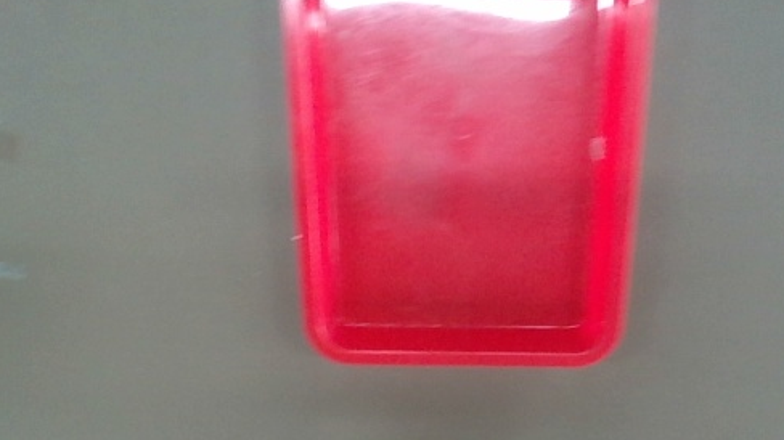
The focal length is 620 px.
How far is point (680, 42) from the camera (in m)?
0.471
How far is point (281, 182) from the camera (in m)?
0.517
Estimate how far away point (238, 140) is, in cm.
50.8
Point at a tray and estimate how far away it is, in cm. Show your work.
Pixel: (469, 68)
Endpoints: (293, 148), (640, 148)
Size in the image = 640 − 293 = 347 px
Actual size ≈ 26.7 cm
Distance = focal length × actual size ÷ size in the image = 620 × 26.7 ÷ 347 = 47.7 cm
